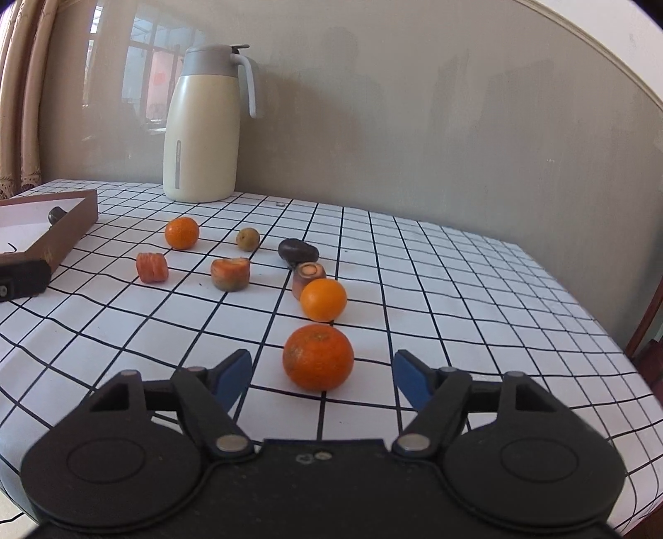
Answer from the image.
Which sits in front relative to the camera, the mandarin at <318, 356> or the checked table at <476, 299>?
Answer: the mandarin
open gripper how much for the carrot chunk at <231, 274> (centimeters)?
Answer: around 3.6 cm
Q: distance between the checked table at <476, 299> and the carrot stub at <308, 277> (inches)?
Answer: around 8.0 in
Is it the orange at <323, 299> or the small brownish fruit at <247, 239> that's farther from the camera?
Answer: the small brownish fruit
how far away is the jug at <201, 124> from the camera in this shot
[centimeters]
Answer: around 41.5 cm
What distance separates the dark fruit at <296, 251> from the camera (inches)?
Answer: around 12.4 in
